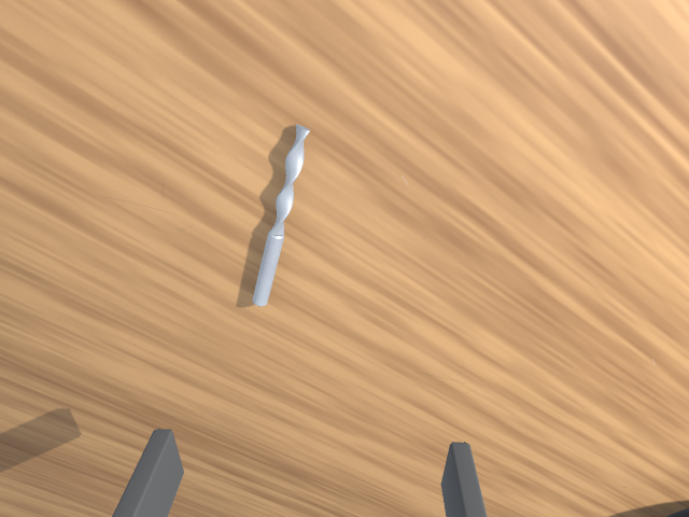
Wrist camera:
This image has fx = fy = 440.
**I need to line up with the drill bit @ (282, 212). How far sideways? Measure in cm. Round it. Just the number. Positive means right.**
-2

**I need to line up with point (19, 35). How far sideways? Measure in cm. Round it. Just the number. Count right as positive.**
-11

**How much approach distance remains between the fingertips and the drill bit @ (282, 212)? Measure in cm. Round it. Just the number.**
10

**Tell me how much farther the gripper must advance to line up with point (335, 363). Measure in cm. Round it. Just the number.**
10

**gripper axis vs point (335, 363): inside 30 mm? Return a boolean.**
false

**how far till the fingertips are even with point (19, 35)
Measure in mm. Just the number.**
99

